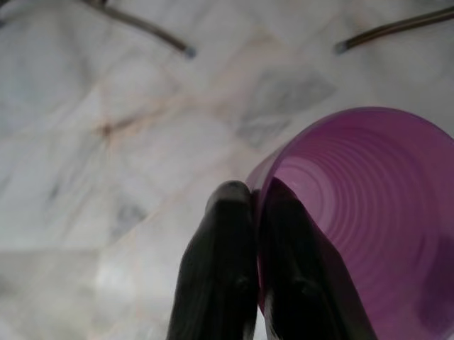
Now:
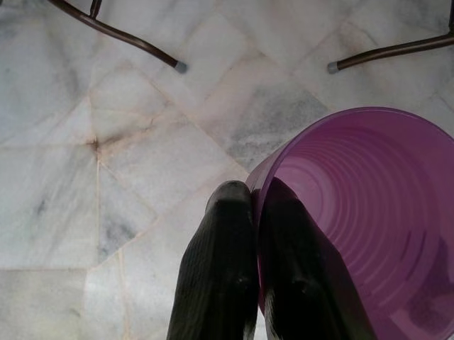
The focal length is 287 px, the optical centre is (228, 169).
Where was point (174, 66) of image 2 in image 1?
[183, 50]
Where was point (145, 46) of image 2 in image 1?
[154, 32]
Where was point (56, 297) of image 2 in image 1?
[70, 278]
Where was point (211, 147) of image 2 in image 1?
[220, 129]
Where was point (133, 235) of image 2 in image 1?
[144, 217]
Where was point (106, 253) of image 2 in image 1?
[118, 234]
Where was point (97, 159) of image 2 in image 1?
[108, 144]
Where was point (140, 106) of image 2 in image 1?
[149, 91]
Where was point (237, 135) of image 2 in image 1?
[246, 117]
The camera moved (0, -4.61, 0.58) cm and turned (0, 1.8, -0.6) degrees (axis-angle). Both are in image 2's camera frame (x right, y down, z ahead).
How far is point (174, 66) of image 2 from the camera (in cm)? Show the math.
In image 1: (183, 50)
Lens distortion: small
Corrected for the turn = (183, 50) rotated by (0, -1.8, 0.6) degrees = (175, 49)
Disparity in y = 49 - 66 = -17 px
Pixels from centre = 49 - 169 = -120 px
Depth = (focal length × move down - pixels from centre × move ahead) / disparity = (287 × (-4.61) - (-120) × 0.58) / (-17) = (-1323.07 - (-69.6)) / (-17) = -1253.47 / (-17) = 73.7 cm
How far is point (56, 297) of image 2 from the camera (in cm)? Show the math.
In image 1: (70, 278)
Lens distortion: small
Corrected for the turn = (70, 278) rotated by (0, -1.8, 0.6) degrees = (57, 278)
Disparity in y = 278 - 297 = -19 px
Pixels from centre = 278 - 169 = 109 px
Depth = (focal length × move down - pixels from centre × move ahead) / disparity = (287 × (-4.61) - 109 × 0.58) / (-19) = (-1323.07 - 63.22) / (-19) = -1386.29 / (-19) = 73.0 cm
